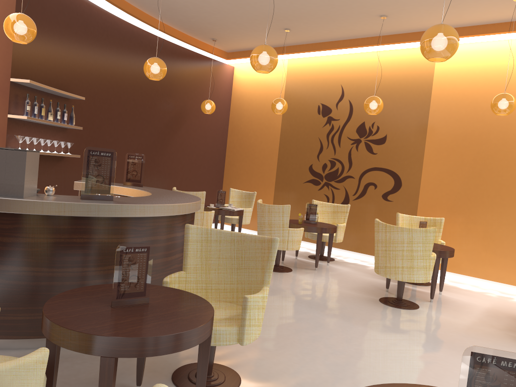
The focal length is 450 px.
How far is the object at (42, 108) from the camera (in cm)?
599.2
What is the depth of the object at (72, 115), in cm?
666.0
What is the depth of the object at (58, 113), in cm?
633.3
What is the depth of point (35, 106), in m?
5.800
